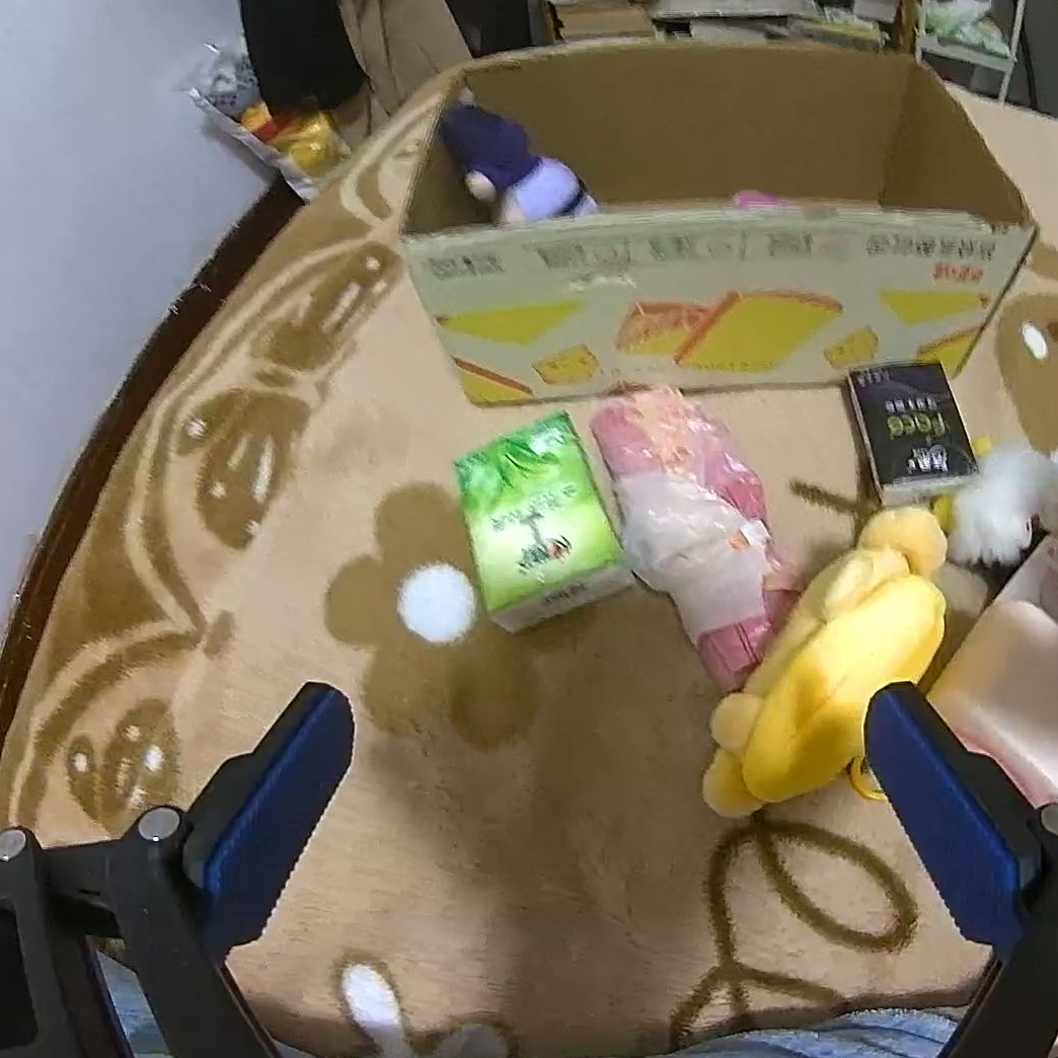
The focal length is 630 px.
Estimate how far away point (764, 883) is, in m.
0.192
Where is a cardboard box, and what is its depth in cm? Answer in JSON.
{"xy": [908, 230], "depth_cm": 18.7}
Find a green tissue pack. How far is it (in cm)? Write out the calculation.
Pixel: (547, 550)
Endpoints: (472, 547), (600, 498)
Size in the image = √((600 − 472)² + (547 − 498)²) = 137 px
Physical size ≈ 5.1 cm
Depth = focal length × physical size / size in the image = 630 × 5.1 / 137 = 23.5 cm
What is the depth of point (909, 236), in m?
0.191
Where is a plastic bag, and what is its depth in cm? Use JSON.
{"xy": [688, 501], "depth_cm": 24.1}
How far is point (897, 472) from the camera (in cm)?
23.8
